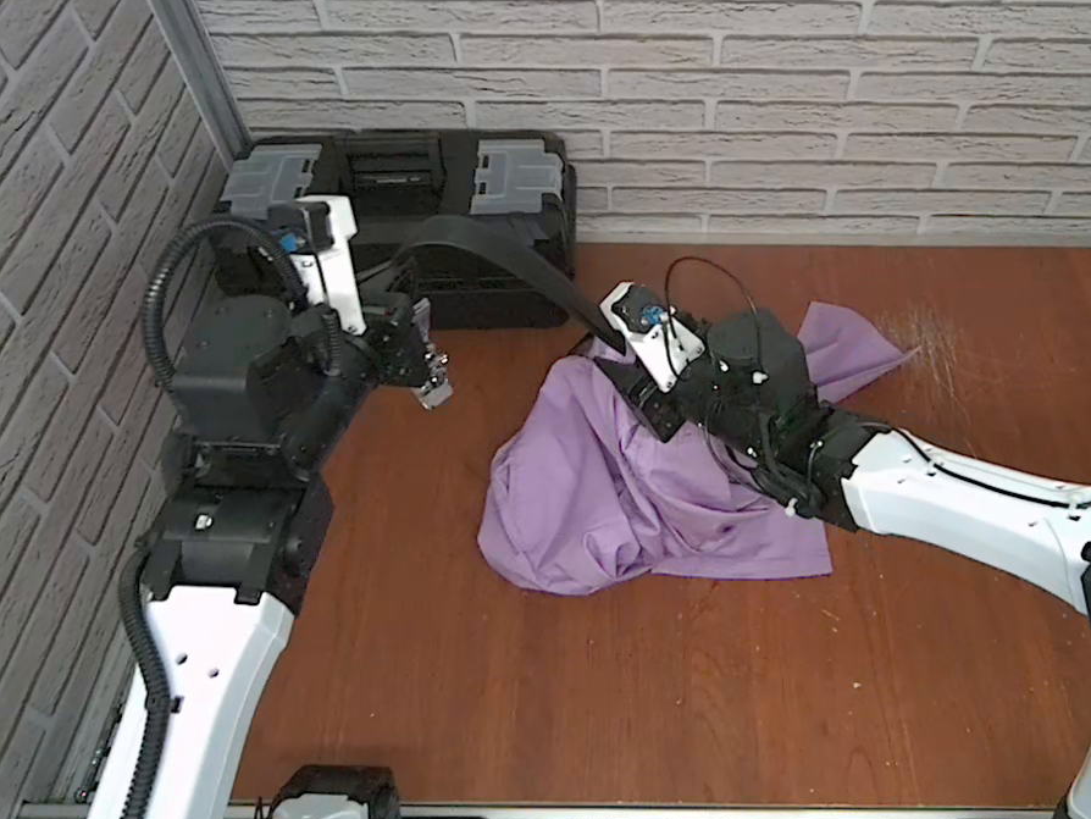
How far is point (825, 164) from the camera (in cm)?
117.9
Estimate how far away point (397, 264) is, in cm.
66.6
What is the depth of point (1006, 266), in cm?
121.9
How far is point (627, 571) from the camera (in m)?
0.884
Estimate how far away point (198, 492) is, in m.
0.521
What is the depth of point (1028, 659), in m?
0.877
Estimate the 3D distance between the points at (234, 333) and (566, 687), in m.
0.527
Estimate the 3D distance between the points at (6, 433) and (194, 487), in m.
0.362
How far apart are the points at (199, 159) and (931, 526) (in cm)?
94.4
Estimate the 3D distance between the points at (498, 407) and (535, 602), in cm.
25.0
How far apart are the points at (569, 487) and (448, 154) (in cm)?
43.1
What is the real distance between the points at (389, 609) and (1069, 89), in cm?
99.5
